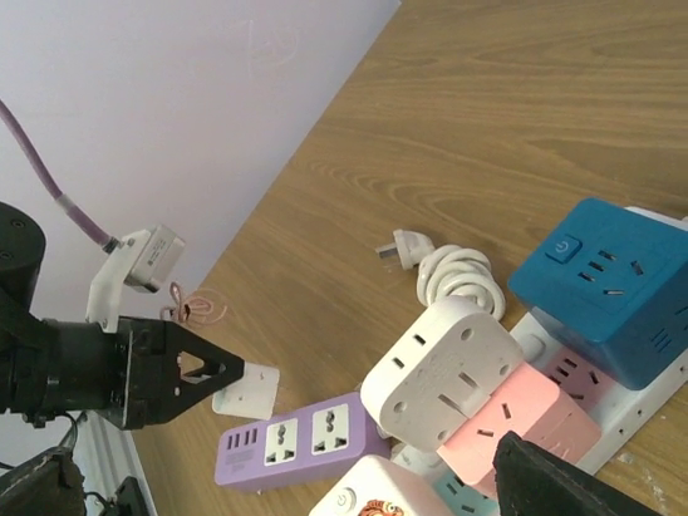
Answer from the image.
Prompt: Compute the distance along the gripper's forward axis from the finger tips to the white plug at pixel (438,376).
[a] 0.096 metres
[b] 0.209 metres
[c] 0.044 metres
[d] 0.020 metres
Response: a

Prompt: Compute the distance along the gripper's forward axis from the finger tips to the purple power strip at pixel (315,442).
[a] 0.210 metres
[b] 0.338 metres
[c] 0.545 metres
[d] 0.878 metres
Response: a

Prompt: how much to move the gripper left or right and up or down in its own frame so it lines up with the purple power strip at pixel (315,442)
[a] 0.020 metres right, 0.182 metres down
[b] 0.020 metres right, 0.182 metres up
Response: a

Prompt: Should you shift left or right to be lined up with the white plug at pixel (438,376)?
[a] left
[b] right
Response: b

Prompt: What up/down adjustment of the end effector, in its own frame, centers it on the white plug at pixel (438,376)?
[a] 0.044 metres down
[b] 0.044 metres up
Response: a

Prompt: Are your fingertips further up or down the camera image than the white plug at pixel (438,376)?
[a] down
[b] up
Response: a

